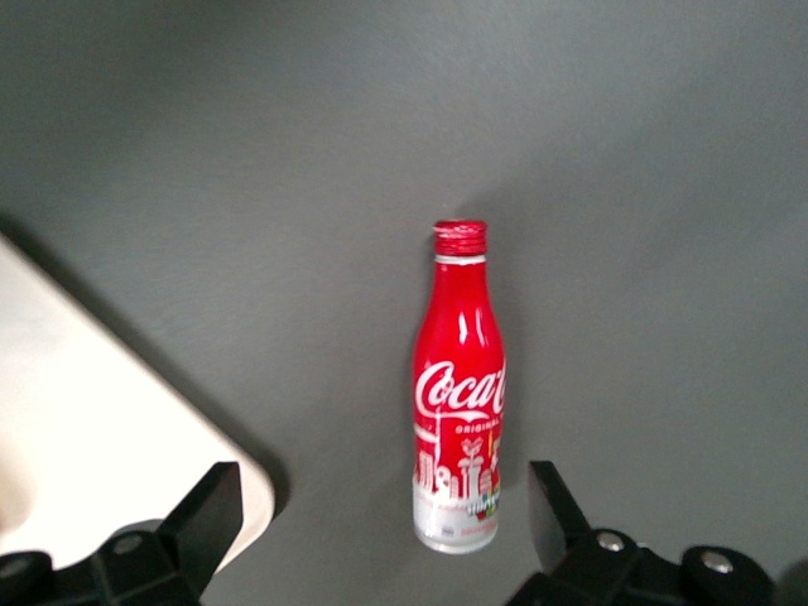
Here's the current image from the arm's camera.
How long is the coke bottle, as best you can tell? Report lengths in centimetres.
18.6 centimetres
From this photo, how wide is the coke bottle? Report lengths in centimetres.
4.8 centimetres
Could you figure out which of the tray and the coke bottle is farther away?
the tray
